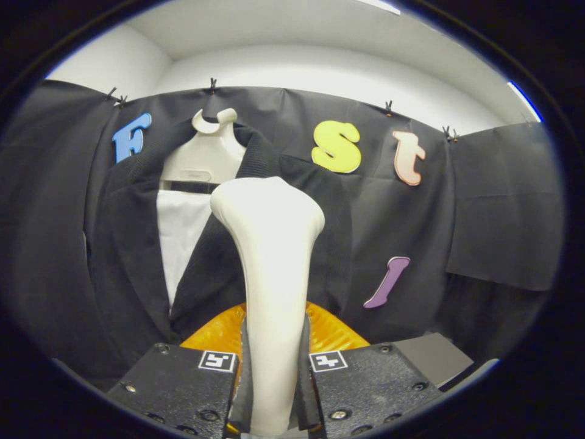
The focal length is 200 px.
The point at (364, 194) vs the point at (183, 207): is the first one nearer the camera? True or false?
False.
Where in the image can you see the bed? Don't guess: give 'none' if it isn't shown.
none
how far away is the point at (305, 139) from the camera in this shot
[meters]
0.698m.
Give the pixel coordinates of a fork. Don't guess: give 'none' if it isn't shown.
none
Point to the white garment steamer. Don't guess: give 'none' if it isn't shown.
(272, 267)
